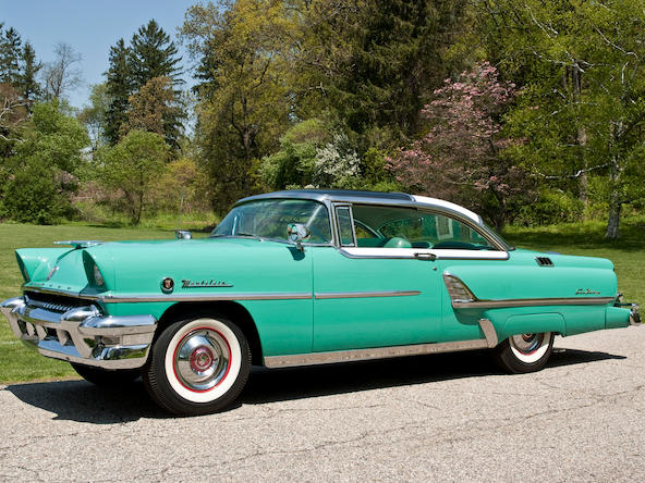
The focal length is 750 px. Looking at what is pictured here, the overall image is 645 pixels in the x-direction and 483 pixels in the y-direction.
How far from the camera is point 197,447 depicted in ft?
14.1

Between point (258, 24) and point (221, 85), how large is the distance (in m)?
5.01

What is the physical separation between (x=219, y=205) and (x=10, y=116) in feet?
93.4

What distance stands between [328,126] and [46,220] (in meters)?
26.4

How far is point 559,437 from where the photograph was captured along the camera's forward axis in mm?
4629

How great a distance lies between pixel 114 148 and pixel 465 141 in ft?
114

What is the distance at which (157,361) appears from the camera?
4.87 m

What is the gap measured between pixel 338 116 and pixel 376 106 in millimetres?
2651

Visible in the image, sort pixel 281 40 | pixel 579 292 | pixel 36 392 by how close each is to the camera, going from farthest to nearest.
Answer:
pixel 281 40 → pixel 579 292 → pixel 36 392

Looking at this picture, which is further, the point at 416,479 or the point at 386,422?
the point at 386,422

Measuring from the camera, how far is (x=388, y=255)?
19.4 feet

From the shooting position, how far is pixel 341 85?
41.5 m

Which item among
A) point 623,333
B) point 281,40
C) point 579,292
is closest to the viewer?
point 579,292

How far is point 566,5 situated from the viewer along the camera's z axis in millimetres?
33219

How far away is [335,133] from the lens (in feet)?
137

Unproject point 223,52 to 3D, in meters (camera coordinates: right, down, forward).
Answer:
(-6.54, -12.55, 50.06)

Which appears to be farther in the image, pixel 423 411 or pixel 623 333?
pixel 623 333

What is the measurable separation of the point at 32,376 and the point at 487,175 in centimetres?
3016

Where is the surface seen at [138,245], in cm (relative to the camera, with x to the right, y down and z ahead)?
(-124, 3, 511)

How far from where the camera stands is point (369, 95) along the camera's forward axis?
40156 millimetres

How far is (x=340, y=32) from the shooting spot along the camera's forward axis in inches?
1721

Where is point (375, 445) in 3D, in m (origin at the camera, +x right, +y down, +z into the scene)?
(0.31, 1.19, 4.40)

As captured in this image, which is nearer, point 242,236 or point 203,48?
point 242,236
